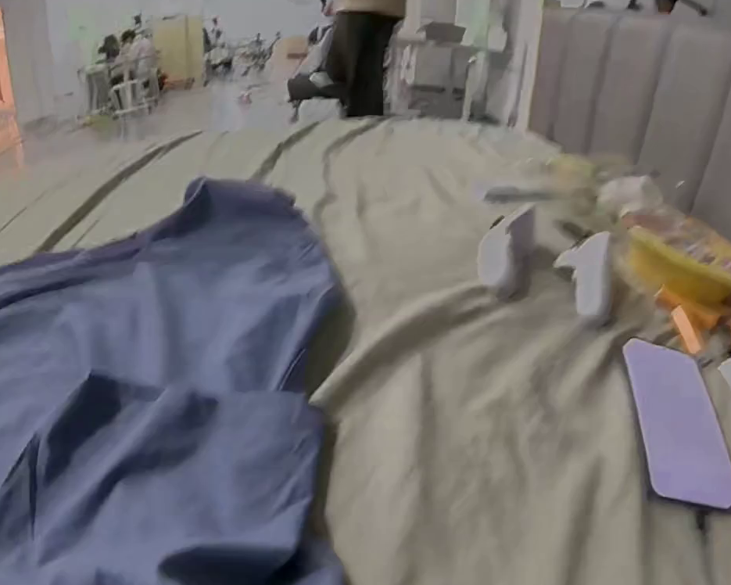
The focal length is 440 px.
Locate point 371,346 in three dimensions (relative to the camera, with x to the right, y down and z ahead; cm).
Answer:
(0.4, 3.9, 31.7)

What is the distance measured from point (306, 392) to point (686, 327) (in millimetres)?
362

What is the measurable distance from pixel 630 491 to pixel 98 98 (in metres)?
7.240

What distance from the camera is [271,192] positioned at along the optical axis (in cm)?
49.5

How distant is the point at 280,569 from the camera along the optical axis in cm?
17.3

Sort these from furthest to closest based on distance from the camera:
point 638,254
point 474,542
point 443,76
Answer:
point 443,76 > point 638,254 > point 474,542

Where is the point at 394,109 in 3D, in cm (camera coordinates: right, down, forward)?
(25.2, -170.1, 393.6)

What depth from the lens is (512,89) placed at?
3.374m

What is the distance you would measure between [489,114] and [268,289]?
4163 mm

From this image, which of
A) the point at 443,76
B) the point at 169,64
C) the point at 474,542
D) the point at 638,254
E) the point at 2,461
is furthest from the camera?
the point at 169,64

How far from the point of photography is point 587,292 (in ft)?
1.239

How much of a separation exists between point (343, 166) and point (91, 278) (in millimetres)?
414

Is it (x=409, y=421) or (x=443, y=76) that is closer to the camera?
(x=409, y=421)

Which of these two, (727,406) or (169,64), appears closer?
(727,406)

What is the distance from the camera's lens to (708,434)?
0.248m

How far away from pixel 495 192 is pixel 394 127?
1.515 feet

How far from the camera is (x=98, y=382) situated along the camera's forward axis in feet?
0.866

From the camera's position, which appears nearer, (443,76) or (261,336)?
(261,336)

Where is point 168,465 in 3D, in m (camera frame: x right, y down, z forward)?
(-0.113, 0.092, 0.220)

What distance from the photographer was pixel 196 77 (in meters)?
6.192

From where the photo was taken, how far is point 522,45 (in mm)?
3096

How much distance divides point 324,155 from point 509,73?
3.376 meters

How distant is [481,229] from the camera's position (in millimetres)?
511
